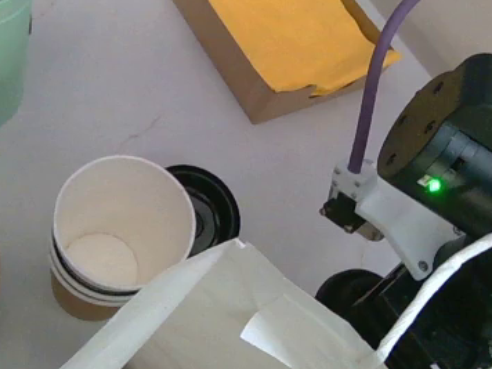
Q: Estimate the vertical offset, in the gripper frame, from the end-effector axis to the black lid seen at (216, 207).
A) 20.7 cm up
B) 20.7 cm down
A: B) 20.7 cm down
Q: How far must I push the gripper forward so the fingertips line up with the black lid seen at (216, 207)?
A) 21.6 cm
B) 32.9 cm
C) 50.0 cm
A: B) 32.9 cm
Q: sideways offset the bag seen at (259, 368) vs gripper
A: 0.7 cm right.
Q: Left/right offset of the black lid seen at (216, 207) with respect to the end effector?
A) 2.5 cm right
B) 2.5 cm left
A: B) 2.5 cm left
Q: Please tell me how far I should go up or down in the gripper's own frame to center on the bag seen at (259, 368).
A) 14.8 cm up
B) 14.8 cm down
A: B) 14.8 cm down
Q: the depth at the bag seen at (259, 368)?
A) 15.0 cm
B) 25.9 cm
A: B) 25.9 cm
